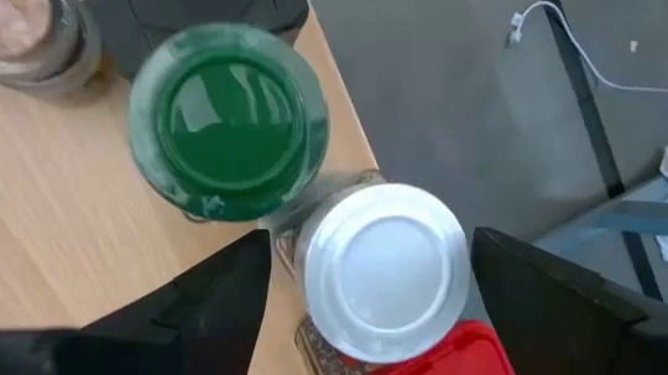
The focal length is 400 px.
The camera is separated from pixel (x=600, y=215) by 51.1 in.
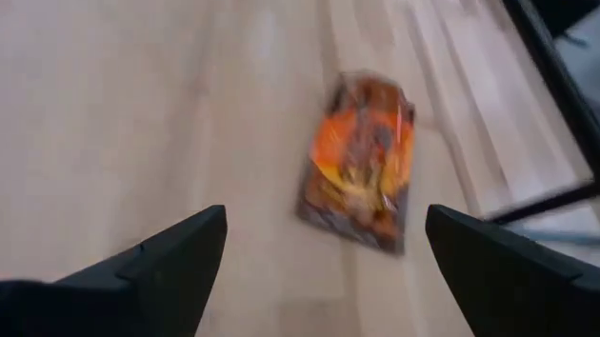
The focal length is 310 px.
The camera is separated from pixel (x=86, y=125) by 7.0 in.
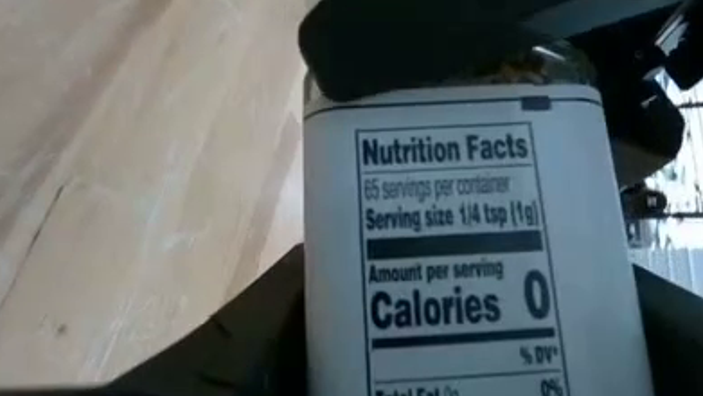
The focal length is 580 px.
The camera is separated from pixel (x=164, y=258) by 8.5 in.
